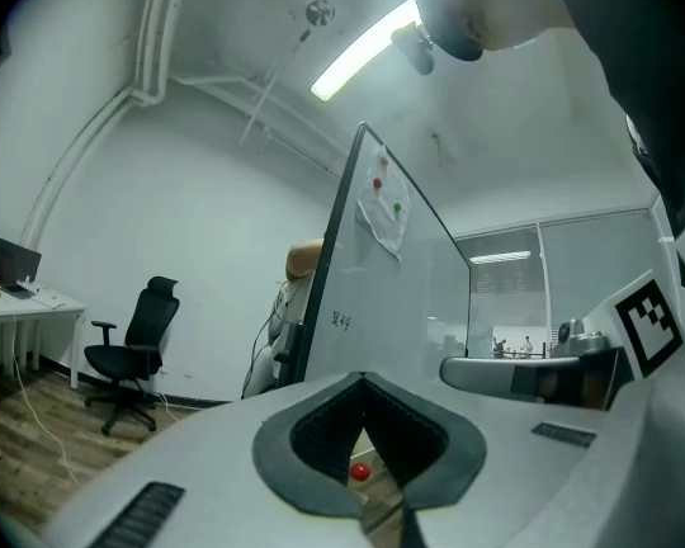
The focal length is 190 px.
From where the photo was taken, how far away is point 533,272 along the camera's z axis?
128.0 centimetres

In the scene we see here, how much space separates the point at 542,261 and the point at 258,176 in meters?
3.216

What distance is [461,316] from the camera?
951 millimetres

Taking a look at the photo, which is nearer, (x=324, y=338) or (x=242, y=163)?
(x=324, y=338)

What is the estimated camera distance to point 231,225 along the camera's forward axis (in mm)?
1955

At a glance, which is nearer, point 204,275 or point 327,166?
point 204,275

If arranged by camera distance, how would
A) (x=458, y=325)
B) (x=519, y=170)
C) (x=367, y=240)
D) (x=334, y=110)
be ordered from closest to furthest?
(x=367, y=240)
(x=458, y=325)
(x=519, y=170)
(x=334, y=110)

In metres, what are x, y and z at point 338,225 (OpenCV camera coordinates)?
(-0.010, -0.100, 0.383)

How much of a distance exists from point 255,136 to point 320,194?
1.205 m

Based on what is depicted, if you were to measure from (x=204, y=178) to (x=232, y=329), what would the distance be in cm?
165.6

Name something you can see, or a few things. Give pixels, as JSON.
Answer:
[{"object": "red ball", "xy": [360, 471]}]

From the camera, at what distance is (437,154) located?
228.0cm

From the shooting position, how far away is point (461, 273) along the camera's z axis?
0.998 m

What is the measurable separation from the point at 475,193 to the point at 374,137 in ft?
7.490

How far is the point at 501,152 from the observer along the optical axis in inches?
70.02

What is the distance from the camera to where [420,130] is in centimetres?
203.8

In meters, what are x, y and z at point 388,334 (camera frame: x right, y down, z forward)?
(0.119, 0.158, 0.474)

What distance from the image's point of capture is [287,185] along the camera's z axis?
7.918 feet
